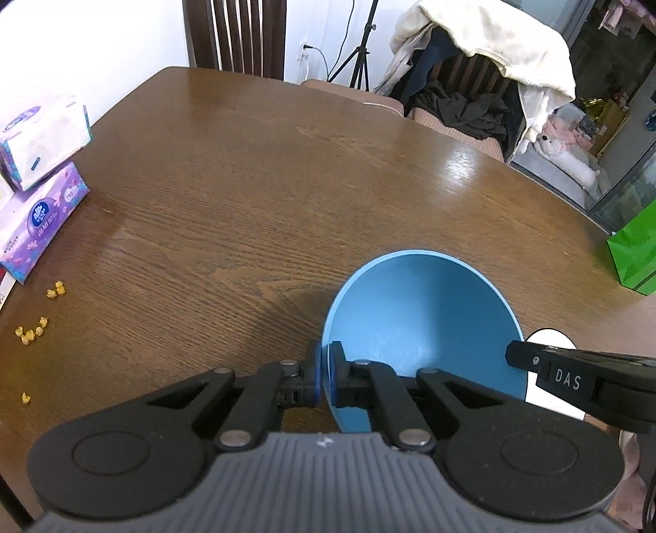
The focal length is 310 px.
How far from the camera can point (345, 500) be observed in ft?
0.137

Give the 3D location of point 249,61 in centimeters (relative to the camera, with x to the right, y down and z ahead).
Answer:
(-20.7, -57.3, 66.4)

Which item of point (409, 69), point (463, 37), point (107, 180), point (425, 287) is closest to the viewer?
point (425, 287)

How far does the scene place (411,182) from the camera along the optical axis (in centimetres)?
35.8

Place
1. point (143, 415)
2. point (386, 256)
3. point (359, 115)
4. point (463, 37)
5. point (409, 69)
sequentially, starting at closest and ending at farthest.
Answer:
point (143, 415), point (386, 256), point (359, 115), point (463, 37), point (409, 69)

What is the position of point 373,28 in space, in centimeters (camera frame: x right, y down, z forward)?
(21.3, -112.3, 106.0)

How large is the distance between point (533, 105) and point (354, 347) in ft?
3.852

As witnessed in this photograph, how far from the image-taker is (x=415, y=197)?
346 millimetres

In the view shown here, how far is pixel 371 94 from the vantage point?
94.8 cm

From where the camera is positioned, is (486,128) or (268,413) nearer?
(268,413)

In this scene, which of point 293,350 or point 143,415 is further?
point 293,350

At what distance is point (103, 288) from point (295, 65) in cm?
126.9

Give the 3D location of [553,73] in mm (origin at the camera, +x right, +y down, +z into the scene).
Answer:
(795, -703, 670)

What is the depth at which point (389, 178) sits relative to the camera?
1.158 feet

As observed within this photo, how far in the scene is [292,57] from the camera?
1045 mm

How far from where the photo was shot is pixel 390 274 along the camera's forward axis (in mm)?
209

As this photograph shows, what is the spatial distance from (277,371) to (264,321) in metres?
0.156

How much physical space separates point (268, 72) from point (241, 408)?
0.976m

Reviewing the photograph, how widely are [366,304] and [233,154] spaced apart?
0.797 ft

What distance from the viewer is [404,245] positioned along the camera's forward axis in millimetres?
311

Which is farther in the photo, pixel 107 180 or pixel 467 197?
pixel 467 197

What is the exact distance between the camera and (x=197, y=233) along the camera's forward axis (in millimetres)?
276
